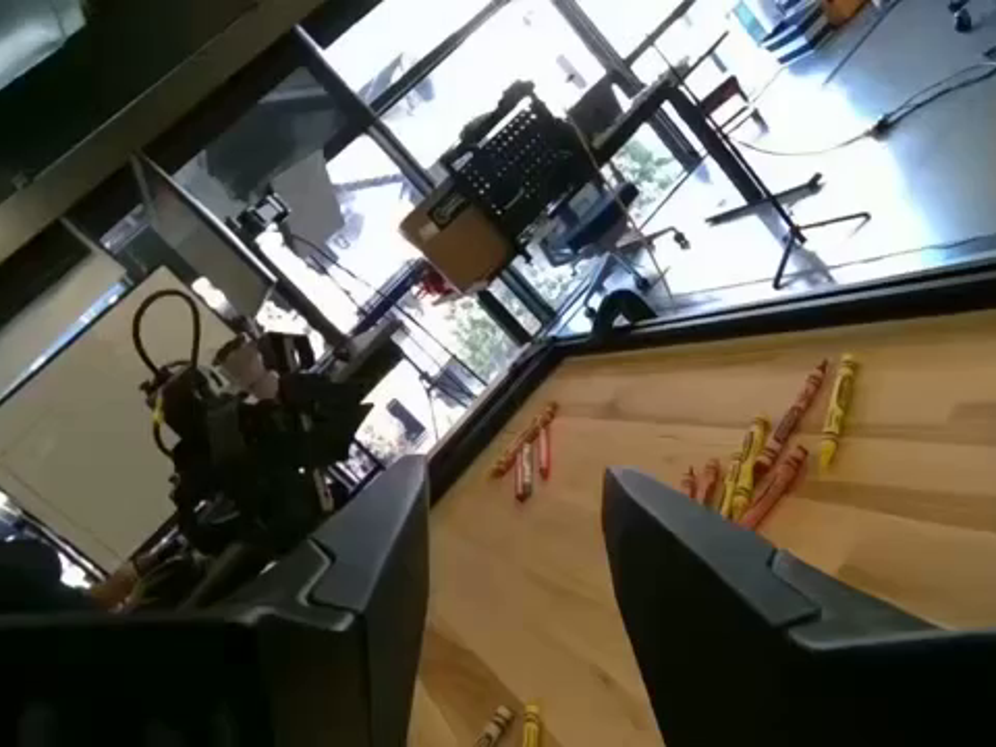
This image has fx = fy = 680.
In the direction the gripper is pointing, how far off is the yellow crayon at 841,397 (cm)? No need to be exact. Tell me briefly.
About 27 centimetres.

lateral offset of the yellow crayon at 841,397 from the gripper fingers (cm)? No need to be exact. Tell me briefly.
Roughly 21 centimetres right for the yellow crayon at 841,397.

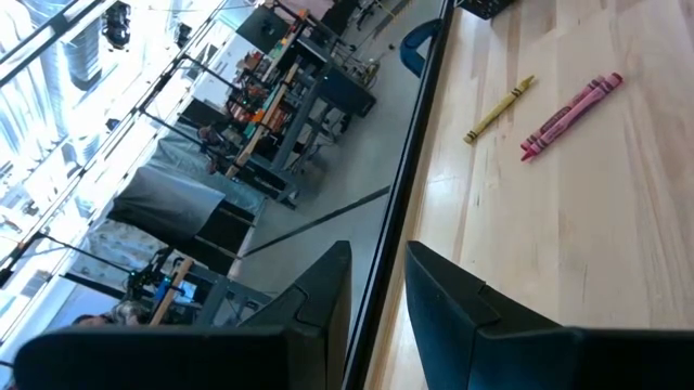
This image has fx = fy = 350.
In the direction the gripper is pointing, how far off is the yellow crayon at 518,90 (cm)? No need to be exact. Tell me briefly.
About 28 centimetres.

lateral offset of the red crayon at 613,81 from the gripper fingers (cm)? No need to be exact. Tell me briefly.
Roughly 20 centimetres right for the red crayon at 613,81.

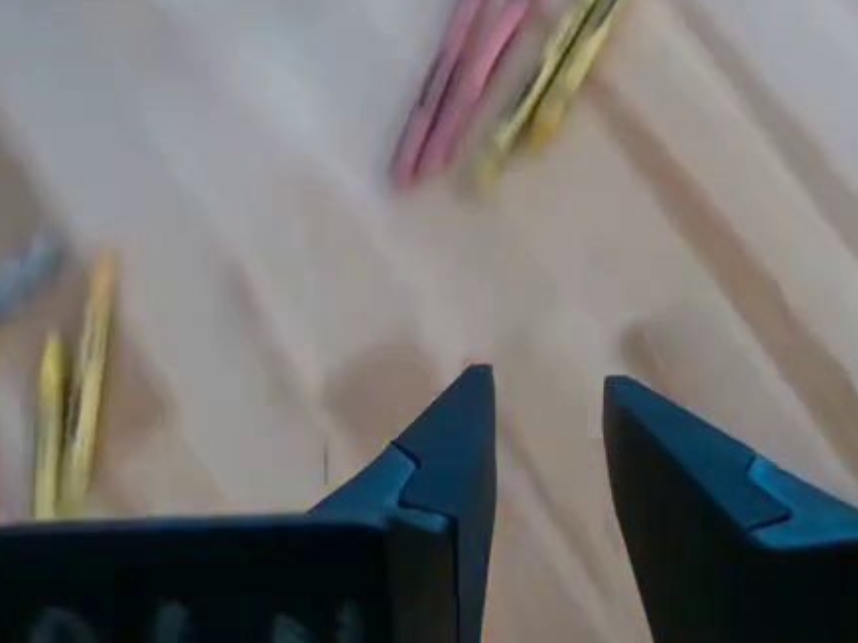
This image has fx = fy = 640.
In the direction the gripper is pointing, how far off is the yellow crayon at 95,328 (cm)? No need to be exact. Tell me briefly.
About 11 centimetres.

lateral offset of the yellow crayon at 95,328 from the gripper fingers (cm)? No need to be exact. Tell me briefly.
Roughly 15 centimetres left for the yellow crayon at 95,328.

